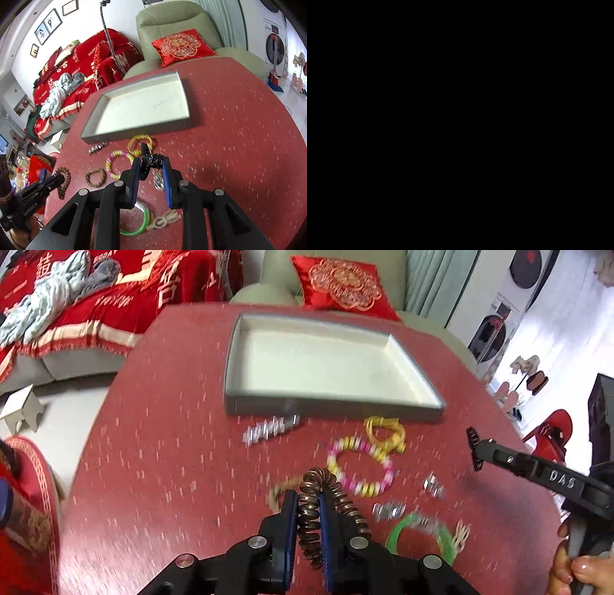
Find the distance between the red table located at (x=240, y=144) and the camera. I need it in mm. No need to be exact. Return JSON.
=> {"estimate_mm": 171}
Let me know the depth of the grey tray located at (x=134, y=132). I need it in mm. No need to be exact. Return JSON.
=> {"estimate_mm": 255}
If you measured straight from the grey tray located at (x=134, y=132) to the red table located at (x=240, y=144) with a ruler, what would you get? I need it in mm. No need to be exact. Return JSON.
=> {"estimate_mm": 218}
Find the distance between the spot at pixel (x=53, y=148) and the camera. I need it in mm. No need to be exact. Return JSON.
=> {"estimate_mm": 1370}
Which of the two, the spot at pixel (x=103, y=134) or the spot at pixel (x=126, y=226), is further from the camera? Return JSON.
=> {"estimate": "spot at pixel (x=103, y=134)"}
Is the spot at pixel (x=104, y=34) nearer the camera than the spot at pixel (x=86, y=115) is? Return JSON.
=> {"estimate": false}
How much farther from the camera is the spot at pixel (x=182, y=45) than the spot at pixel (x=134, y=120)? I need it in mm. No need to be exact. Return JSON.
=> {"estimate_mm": 353}
